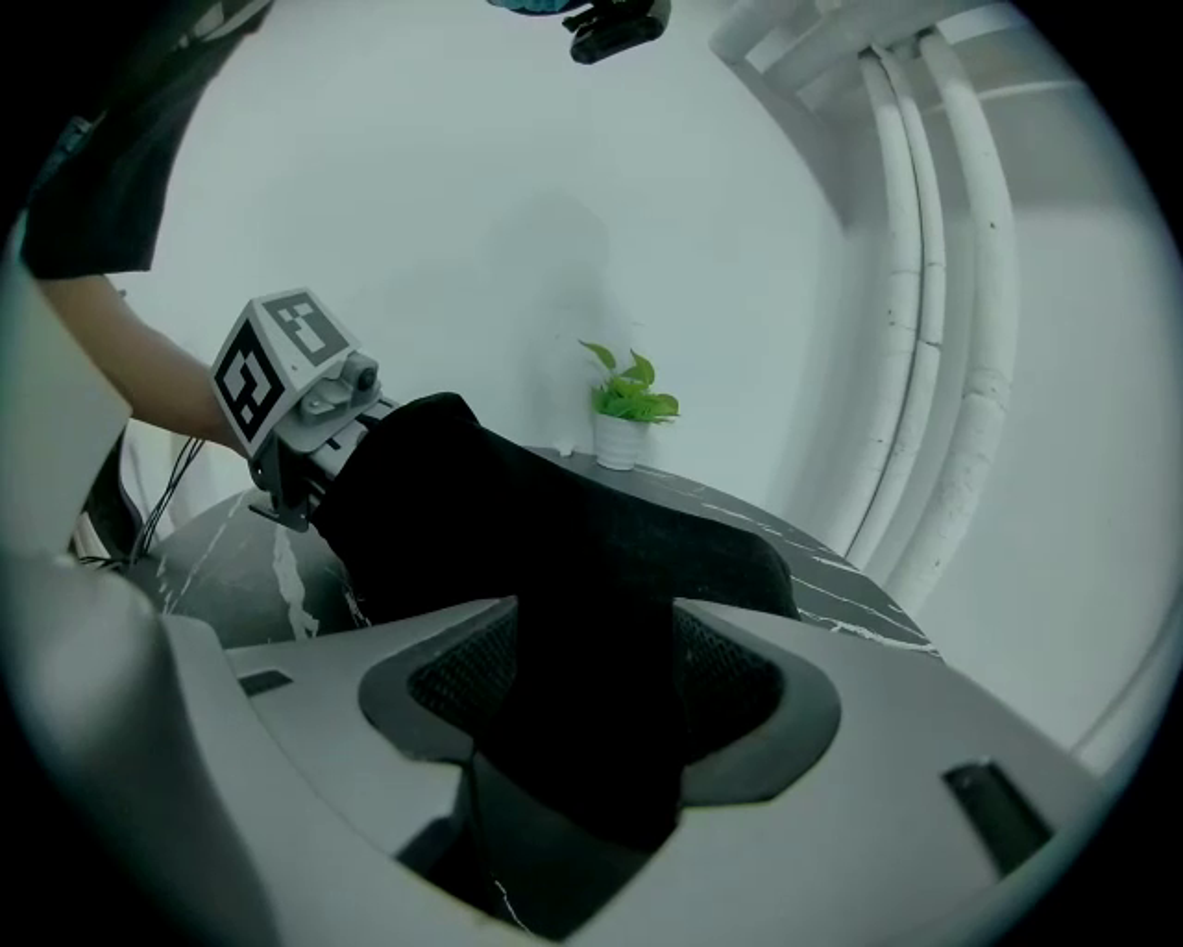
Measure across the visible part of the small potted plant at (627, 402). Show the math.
True size ≈ 15.0 cm
Edges: (593, 407), (672, 397)
Size in the image = sqrt((672 - 593)^2 + (407 - 397)^2) = 80 px
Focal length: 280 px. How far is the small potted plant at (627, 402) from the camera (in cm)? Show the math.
Distance = focal length * true size / size in the image = 280 * 15.0 / 80 = 52.5 cm
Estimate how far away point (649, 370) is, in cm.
51.5
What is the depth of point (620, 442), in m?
0.515
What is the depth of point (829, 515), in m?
0.656
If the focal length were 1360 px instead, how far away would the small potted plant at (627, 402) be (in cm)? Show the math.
Distance = focal length * true size / size in the image = 1360 * 15.0 / 80 = 255.0 cm
